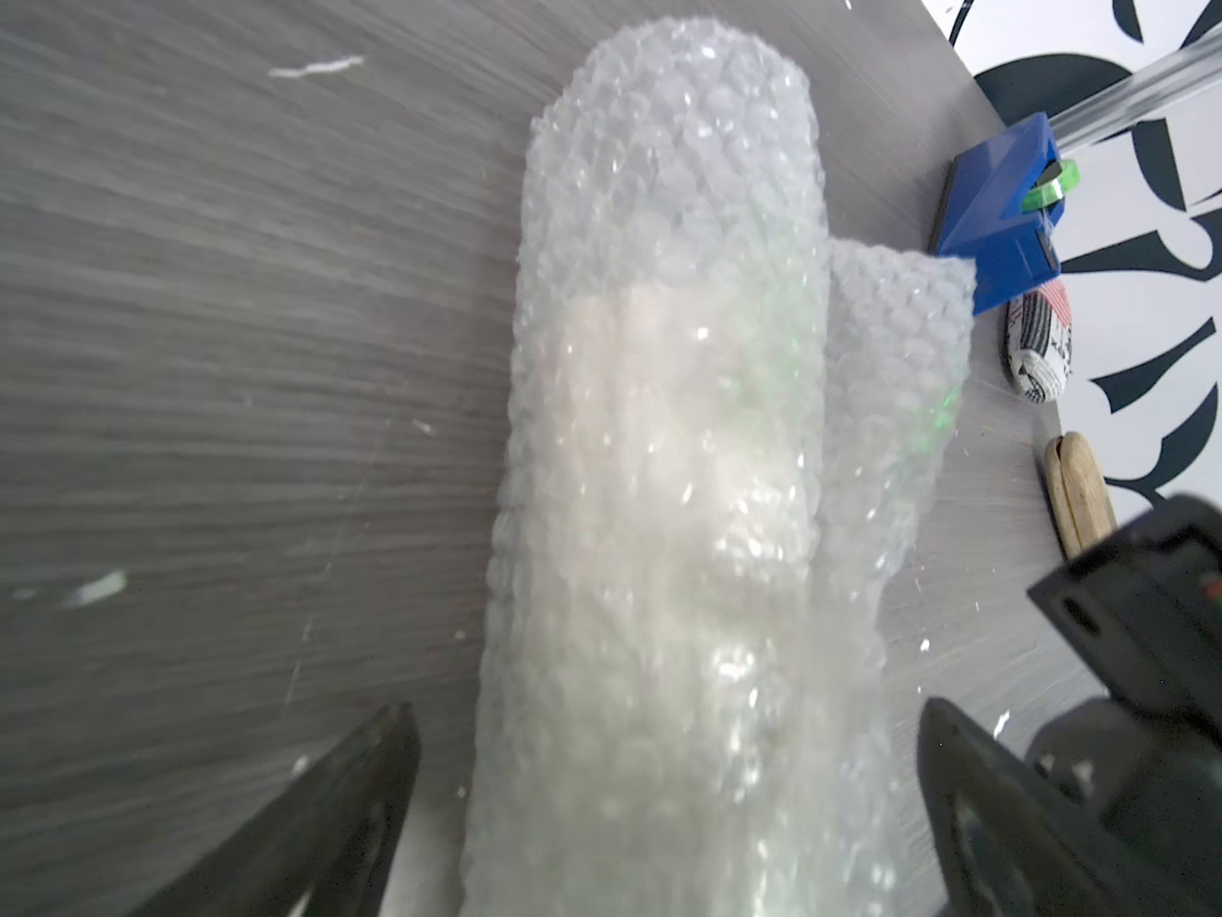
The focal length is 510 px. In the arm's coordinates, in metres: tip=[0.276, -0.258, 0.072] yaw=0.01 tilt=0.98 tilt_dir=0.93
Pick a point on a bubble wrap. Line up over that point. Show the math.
Bubble wrap: pixel (677, 399)
Where the gripper would land: (519, 694)
Gap right in the picture ≈ -0.006 m, after correcting for the viewing angle (in raw pixels, the point is right of the landing spot)
Gap up in the picture ≈ 0.056 m
Picture right, in the arm's axes = (cos(yaw), sin(yaw)) = (cos(0.01), sin(0.01)) = (1.000, 0.010)
Picture up, in the arm's axes = (-sin(yaw), cos(yaw)) = (-0.010, 1.000)
Move = gap right · picture right + gap up · picture up = -0.006 · (1.000, 0.010) + 0.056 · (-0.010, 1.000) = (-0.007, 0.056) m
Target = tip + move = (0.276, -0.258) + (-0.007, 0.056) = (0.269, -0.202) m
Distance to move = √((-0.007)² + 0.056²) = 0.056 m
Lined up to begin with (within 0.02 m)? 0.056 ≥ 0.02, so no
